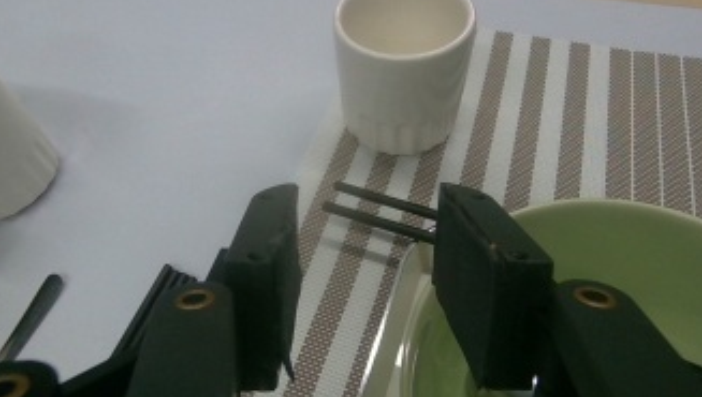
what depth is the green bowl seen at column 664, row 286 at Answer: 6.3 inches
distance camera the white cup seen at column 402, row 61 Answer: 7.6 inches
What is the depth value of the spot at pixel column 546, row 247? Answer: 6.3 inches
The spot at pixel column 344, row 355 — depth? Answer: 7.6 inches
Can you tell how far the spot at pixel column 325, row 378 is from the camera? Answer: 7.4 inches
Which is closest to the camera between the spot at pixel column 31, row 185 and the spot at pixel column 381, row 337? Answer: the spot at pixel column 381, row 337
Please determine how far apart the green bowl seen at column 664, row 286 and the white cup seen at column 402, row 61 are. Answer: 4.9 inches
